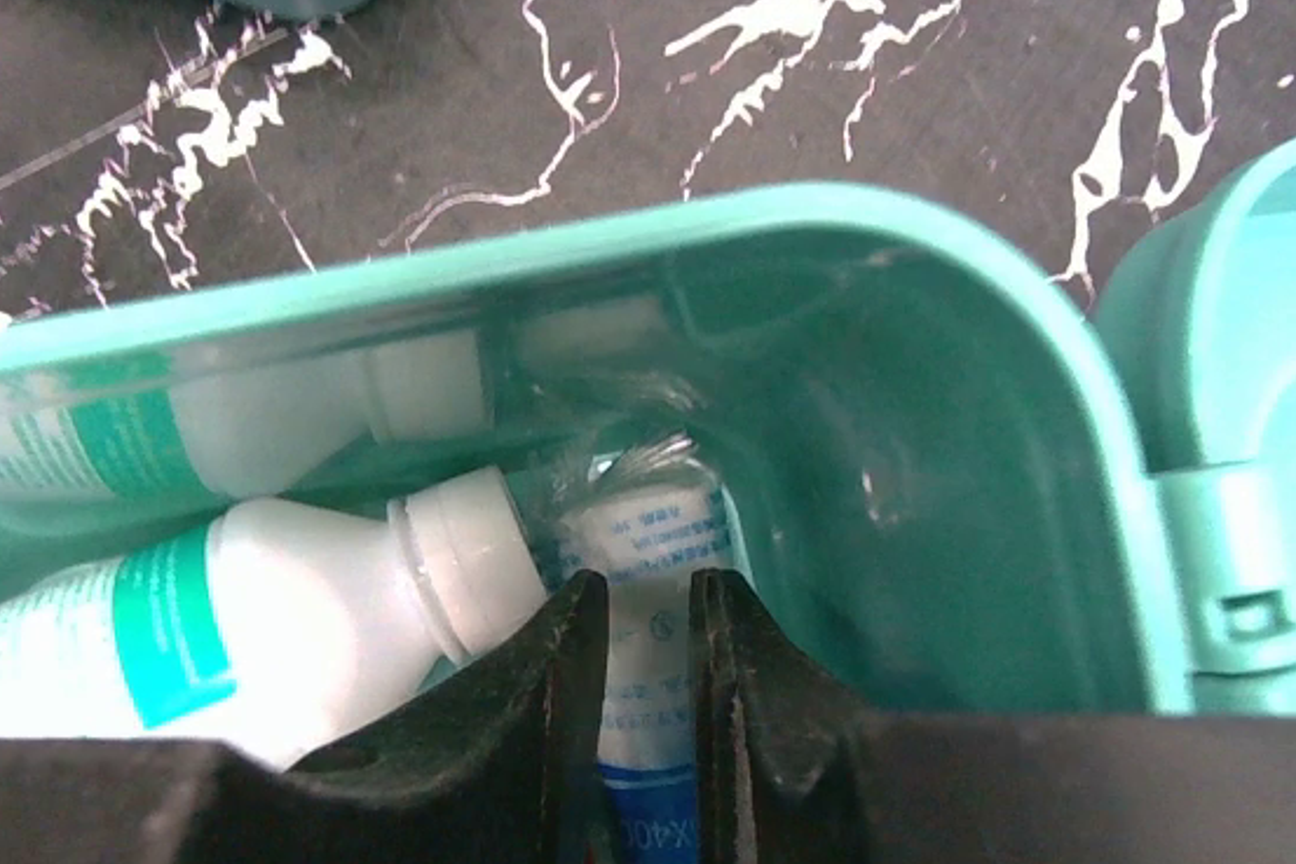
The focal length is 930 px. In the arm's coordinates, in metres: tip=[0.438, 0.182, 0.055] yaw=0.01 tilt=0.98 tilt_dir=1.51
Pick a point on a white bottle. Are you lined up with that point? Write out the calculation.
White bottle: at (277, 626)
Where the gripper would land, going straight down: (647, 585)
Error right in the picture ≈ -0.055 m
Error up in the picture ≈ -0.005 m
Picture right, in the arm's axes = (cos(yaw), sin(yaw)) = (cos(0.01), sin(0.01)) = (1.000, 0.010)
Picture up, in the arm's axes = (-sin(yaw), cos(yaw)) = (-0.010, 1.000)
Move = error right × picture right + error up × picture up = -0.055 × (1.000, 0.010) + (-0.005) × (-0.010, 1.000) = (-0.055, -0.006) m
New position = tip + move = (0.438, 0.182) + (-0.055, -0.006) = (0.383, 0.176) m
Length of the move = √((-0.055)² + (-0.006)²) = 0.055 m
Lined up (within 0.02 m)? 0.055 ≥ 0.02, so no
